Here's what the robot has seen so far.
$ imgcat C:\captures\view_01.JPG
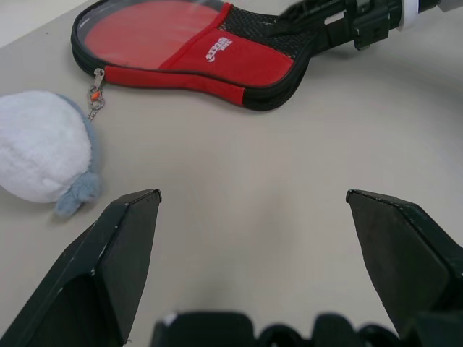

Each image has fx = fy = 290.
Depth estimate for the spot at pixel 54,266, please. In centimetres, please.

~6 centimeters

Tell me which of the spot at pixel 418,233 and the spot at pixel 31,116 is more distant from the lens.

the spot at pixel 31,116

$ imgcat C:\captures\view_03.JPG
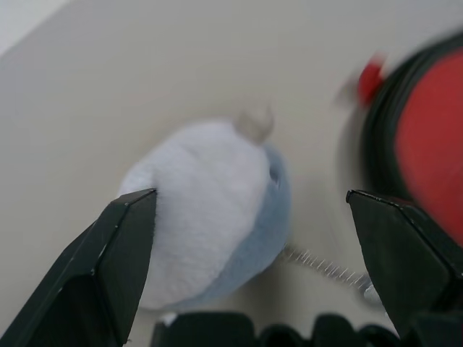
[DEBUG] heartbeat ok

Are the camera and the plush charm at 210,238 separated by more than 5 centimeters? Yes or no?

yes

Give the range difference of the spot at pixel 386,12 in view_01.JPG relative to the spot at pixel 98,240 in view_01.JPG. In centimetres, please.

~18 centimeters

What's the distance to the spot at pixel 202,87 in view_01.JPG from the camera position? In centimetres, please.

~26 centimeters

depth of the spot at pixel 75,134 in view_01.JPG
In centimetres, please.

~19 centimeters

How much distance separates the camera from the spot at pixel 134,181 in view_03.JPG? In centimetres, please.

~11 centimeters

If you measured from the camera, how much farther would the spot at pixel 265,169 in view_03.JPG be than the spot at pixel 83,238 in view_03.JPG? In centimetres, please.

~3 centimeters

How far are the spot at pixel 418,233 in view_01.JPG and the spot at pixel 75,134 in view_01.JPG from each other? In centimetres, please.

~19 centimeters

